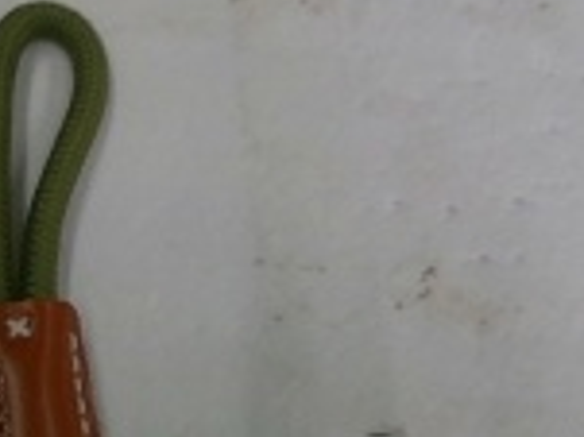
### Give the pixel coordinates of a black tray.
not in view

### How much distance separates the camera from the brown leather sleeve? In centimeters, please. Just the number.
13

